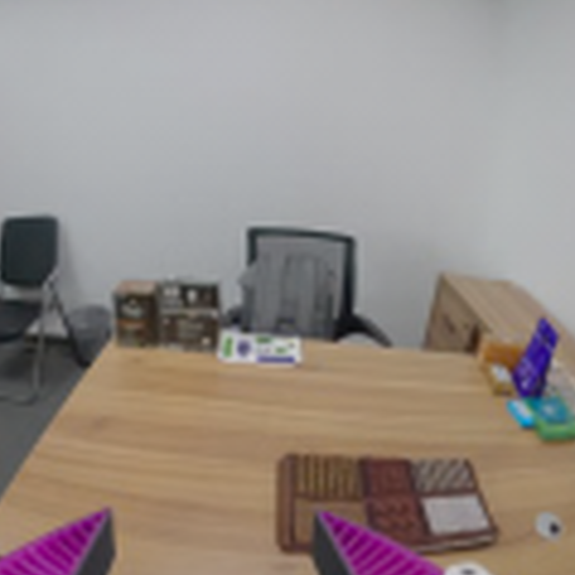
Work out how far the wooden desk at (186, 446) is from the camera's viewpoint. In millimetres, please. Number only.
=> 671
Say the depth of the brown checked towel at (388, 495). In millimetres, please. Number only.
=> 596
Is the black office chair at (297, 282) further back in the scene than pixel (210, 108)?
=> No.
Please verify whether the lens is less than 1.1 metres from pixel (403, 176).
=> No.
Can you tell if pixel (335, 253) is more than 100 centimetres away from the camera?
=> Yes.
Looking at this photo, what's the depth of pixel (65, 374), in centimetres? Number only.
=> 200.3
